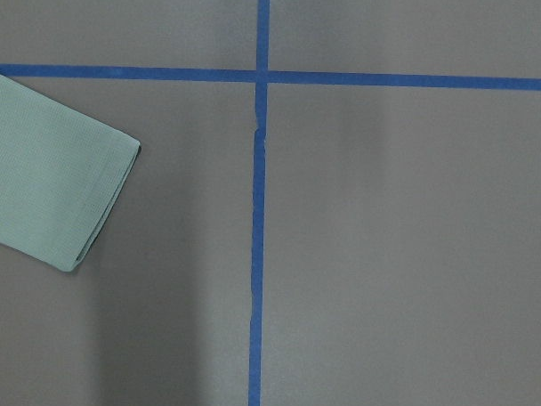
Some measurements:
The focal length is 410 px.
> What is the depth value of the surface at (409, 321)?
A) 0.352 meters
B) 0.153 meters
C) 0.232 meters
A) 0.352 meters
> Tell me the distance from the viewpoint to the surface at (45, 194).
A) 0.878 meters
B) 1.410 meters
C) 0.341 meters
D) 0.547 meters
C) 0.341 meters
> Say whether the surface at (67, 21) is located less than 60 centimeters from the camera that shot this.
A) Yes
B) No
A) Yes
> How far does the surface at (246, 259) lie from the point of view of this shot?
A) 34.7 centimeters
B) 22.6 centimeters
A) 34.7 centimeters
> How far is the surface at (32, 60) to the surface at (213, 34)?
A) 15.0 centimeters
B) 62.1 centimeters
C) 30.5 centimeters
A) 15.0 centimeters
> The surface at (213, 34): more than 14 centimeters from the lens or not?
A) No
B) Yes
B) Yes
